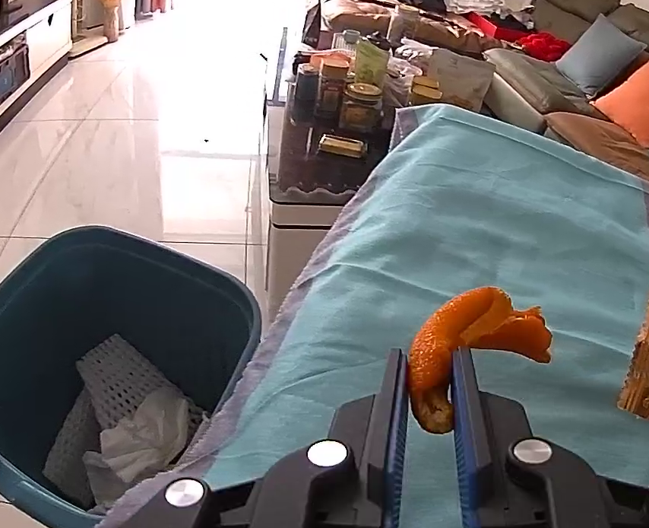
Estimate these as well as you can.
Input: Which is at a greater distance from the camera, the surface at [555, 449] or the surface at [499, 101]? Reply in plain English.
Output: When the surface at [555, 449] and the surface at [499, 101] are compared by camera distance, the farther is the surface at [499, 101].
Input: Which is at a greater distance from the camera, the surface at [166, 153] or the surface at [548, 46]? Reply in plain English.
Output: When the surface at [166, 153] and the surface at [548, 46] are compared by camera distance, the farther is the surface at [548, 46].
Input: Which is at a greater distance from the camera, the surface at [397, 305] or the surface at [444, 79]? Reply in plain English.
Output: When the surface at [397, 305] and the surface at [444, 79] are compared by camera distance, the farther is the surface at [444, 79].
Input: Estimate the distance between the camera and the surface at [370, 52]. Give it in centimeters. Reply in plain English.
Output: The estimated depth of the surface at [370, 52] from the camera is 108.7 centimetres.
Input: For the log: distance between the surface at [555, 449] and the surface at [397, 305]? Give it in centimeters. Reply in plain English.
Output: distance from the surface at [555, 449] to the surface at [397, 305] is roughly 15.9 centimetres
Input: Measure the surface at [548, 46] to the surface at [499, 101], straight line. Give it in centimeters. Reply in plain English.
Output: The estimated distance from the surface at [499, 101] to the surface at [548, 46] is 59.7 centimetres.
